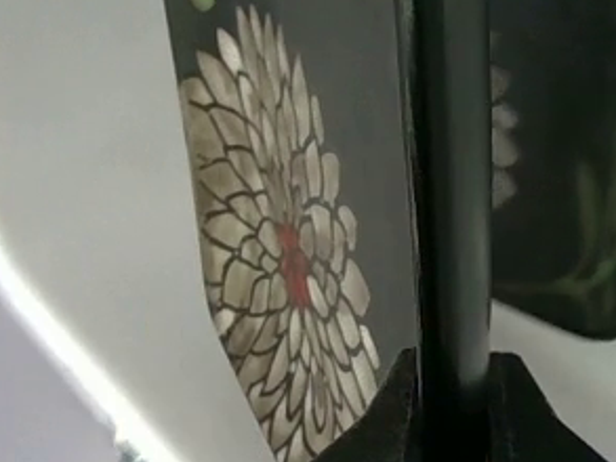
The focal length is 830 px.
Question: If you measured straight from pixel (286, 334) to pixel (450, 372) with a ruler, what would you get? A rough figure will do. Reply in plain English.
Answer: A straight line from pixel (286, 334) to pixel (450, 372) would be 132 mm long.

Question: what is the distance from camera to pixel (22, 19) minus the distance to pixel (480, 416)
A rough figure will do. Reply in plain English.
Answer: Depth-wise, pixel (22, 19) exceeds pixel (480, 416) by 220 mm.

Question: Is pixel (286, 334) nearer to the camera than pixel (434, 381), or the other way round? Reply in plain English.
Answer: When pixel (434, 381) and pixel (286, 334) are compared by distance to the camera, the closer is pixel (434, 381).

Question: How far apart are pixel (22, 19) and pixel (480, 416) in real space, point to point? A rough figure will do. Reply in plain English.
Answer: A string stretched from pixel (22, 19) to pixel (480, 416) would measure 277 mm.

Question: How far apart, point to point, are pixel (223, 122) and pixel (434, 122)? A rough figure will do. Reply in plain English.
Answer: The straight-line distance between pixel (223, 122) and pixel (434, 122) is 141 mm.

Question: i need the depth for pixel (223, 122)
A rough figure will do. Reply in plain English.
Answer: The camera sees pixel (223, 122) at a depth of 241 mm.

